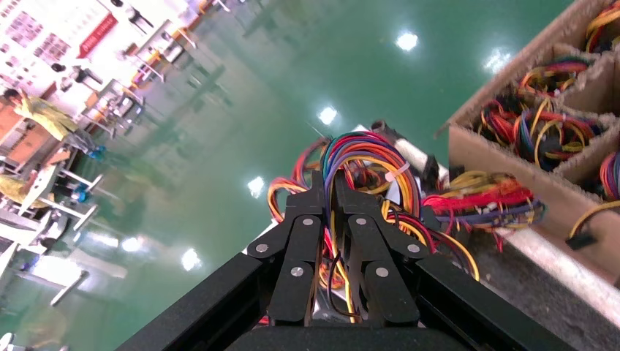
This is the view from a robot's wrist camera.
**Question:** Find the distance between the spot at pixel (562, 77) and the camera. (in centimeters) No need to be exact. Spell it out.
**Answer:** forty-four centimetres

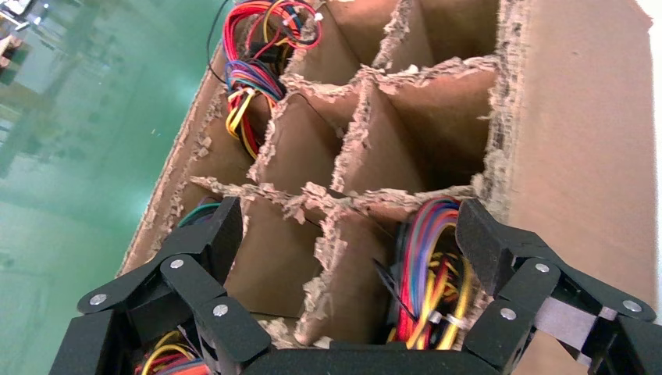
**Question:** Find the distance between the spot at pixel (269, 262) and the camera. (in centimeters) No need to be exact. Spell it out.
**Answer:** twenty-seven centimetres

